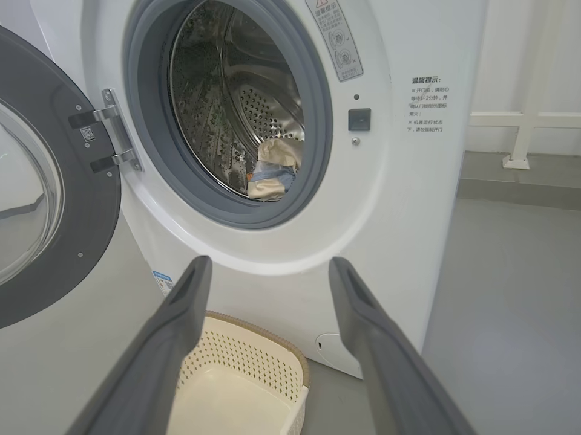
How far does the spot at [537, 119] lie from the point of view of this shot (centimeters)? Somewhere near 85 cm.
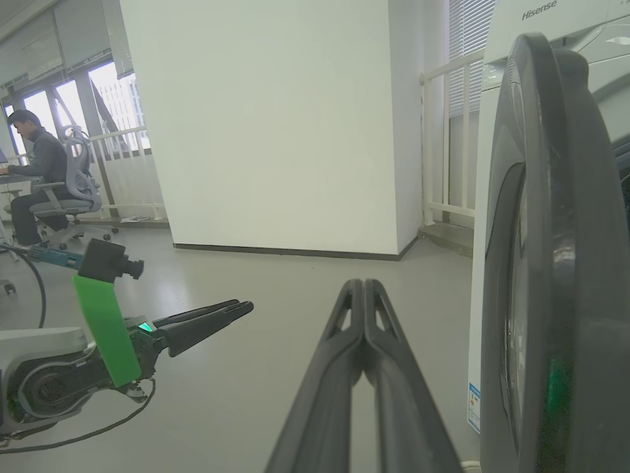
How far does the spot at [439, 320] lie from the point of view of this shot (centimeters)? Somewhere near 114 cm.
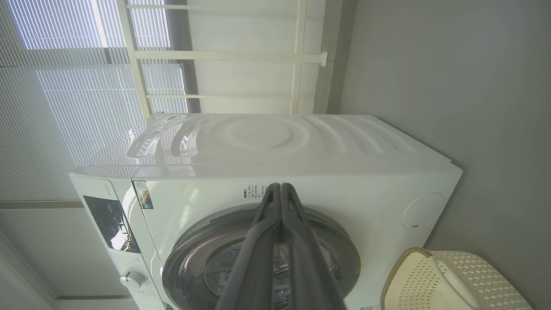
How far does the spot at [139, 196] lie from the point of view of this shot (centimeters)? Somewhere near 37 cm.
